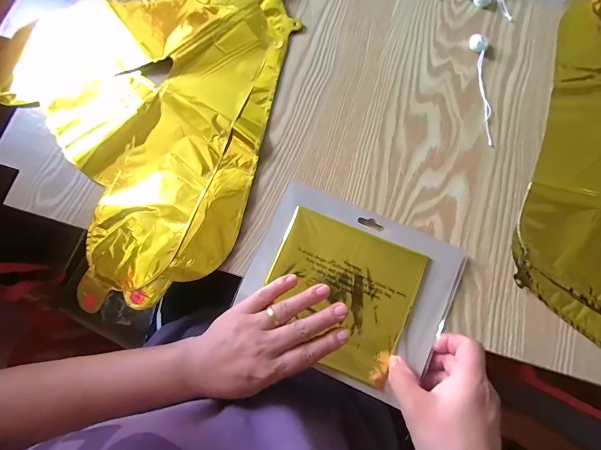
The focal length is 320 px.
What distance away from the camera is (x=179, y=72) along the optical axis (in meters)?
0.38

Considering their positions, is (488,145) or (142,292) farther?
(488,145)

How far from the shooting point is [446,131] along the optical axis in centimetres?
36.7

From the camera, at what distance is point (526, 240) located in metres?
0.33

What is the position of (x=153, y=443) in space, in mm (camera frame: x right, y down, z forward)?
(-92, 137, 202)

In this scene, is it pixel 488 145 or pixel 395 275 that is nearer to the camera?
pixel 395 275

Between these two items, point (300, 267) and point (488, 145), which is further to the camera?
point (488, 145)

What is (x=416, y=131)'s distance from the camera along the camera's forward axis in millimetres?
367

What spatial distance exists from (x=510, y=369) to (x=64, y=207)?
0.70 meters

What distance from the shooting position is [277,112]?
379mm

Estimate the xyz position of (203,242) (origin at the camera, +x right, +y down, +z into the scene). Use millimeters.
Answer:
(-100, 18, 336)

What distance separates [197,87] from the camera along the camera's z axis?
0.38 meters

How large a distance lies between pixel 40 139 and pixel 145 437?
35.8 cm

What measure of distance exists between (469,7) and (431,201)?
0.27 m

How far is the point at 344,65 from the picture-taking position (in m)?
0.39

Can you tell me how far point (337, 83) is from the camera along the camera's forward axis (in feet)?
1.27

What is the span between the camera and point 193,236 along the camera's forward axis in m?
0.34

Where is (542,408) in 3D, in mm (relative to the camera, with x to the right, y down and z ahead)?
(495, 374, 662)

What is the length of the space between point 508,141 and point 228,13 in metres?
0.37

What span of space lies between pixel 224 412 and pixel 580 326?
1.128ft

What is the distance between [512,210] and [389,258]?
14.5cm
